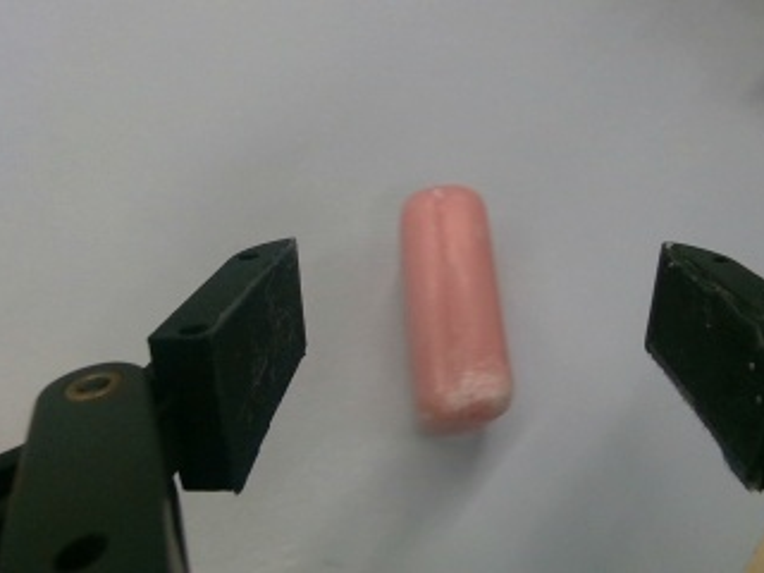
What is the maximum extent of the pink cylinder at x=454, y=306, in inches? Digits only. Answer: 3.0
Before the grasp: does the pink cylinder at x=454, y=306 fit within a 0.8 inches grip aperture? Reply YES or NO. Answer: NO.
